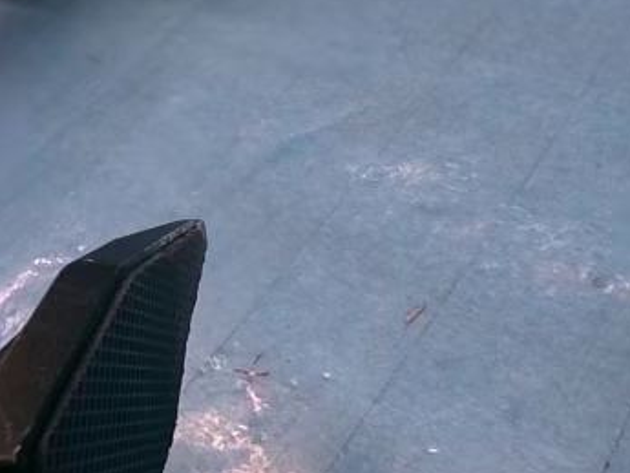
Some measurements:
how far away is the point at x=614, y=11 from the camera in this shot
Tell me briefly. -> Roughly 17.7 cm from the viewpoint.
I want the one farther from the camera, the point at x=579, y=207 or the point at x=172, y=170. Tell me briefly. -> The more distant is the point at x=172, y=170.
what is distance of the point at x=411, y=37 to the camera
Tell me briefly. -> Its depth is about 19.3 cm.
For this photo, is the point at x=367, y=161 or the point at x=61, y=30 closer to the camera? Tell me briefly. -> Should be the point at x=367, y=161.
